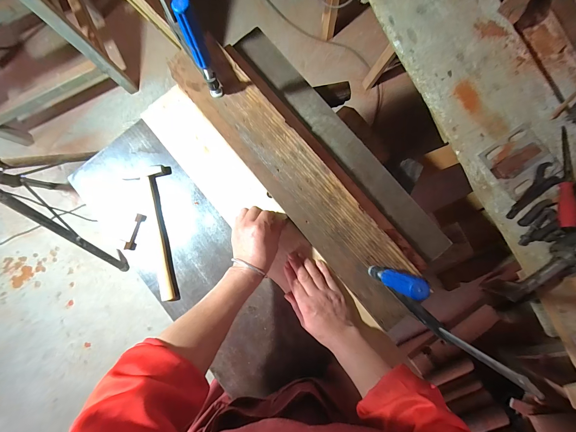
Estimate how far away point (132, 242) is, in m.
0.56
